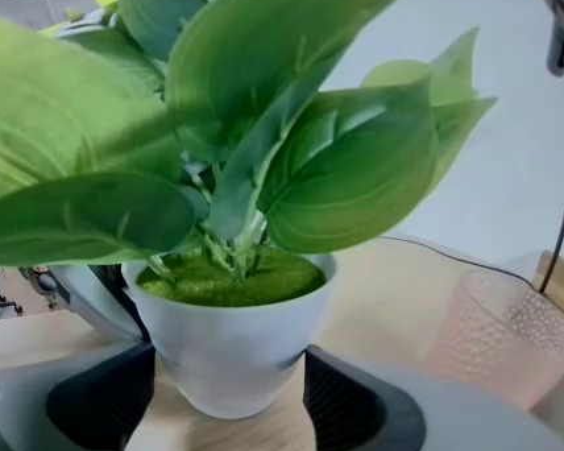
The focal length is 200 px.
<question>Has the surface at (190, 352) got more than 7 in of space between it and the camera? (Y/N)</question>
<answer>N</answer>
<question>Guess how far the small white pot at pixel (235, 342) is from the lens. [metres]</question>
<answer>0.07 m</answer>
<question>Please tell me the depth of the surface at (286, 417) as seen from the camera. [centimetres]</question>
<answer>9 cm</answer>
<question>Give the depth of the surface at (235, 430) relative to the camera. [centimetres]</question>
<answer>8 cm</answer>
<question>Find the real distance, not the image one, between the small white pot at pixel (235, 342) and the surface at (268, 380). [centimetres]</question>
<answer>4 cm</answer>
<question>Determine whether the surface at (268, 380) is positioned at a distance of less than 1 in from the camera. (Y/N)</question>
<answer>N</answer>
